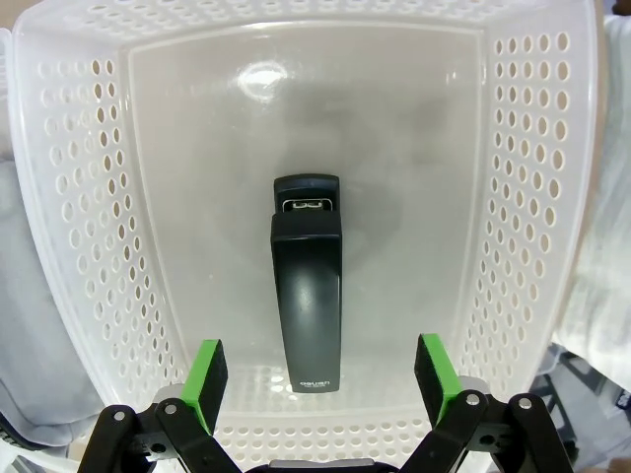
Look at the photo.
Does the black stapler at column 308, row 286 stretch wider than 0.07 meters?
No
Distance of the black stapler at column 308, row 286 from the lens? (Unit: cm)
14.7
